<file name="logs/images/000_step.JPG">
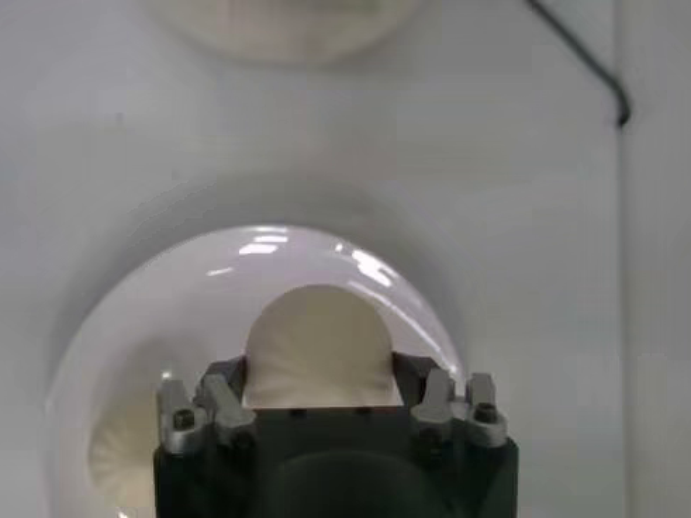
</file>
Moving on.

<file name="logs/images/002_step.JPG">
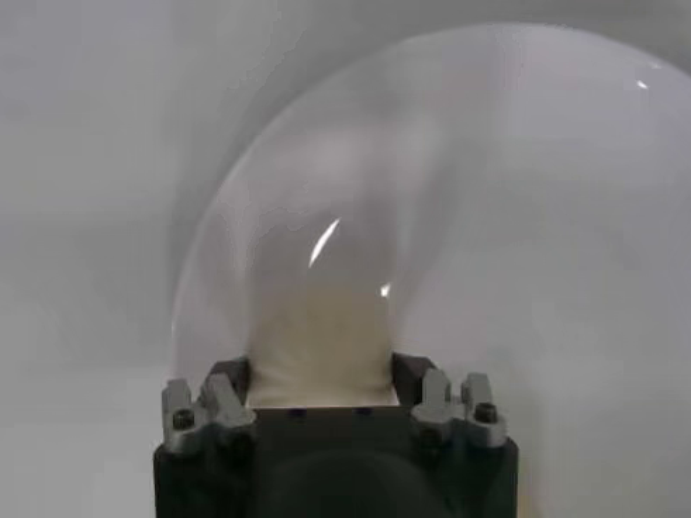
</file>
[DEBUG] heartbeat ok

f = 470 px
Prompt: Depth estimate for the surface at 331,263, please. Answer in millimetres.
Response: roughly 240 millimeters

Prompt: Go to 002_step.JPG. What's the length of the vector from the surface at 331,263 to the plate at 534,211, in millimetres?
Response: roughly 108 millimeters

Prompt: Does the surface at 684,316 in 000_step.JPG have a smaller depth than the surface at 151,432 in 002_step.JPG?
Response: no

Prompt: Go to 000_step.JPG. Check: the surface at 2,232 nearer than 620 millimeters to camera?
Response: yes

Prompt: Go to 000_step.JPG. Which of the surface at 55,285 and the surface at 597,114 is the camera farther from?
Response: the surface at 597,114

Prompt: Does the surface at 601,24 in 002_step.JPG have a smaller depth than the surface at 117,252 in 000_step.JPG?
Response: yes

